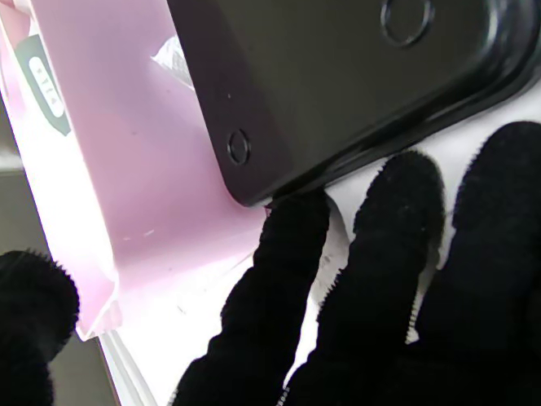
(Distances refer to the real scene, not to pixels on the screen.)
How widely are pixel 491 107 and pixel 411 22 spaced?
28mm

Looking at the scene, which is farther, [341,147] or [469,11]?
[341,147]

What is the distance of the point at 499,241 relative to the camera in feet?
0.305

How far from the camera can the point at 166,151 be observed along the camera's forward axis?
15.8 centimetres

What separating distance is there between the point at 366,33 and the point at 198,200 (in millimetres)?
77

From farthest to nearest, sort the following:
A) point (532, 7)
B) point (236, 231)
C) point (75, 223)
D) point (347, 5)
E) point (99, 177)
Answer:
point (75, 223), point (236, 231), point (99, 177), point (347, 5), point (532, 7)

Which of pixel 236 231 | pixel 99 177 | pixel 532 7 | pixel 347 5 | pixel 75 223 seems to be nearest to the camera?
pixel 532 7

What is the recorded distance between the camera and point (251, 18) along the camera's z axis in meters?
0.147

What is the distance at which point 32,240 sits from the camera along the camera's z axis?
471mm

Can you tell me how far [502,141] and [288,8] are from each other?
0.237 feet

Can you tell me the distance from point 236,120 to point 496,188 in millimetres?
97

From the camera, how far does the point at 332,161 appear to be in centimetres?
13.8

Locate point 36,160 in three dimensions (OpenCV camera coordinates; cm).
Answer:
(-11.8, -2.1, 23.3)

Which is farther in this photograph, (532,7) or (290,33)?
(290,33)

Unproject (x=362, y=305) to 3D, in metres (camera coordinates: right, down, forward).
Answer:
(0.023, 0.026, 0.110)

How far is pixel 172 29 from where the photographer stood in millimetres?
188

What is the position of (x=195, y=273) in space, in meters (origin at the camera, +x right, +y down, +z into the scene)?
(-0.028, 0.026, 0.166)

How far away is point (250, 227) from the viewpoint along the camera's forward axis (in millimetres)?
170

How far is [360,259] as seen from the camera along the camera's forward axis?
0.116 metres

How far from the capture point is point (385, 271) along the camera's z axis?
0.112 metres

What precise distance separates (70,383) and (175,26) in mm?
377

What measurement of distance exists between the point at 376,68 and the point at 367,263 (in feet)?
0.165

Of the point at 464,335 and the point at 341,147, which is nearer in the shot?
the point at 464,335
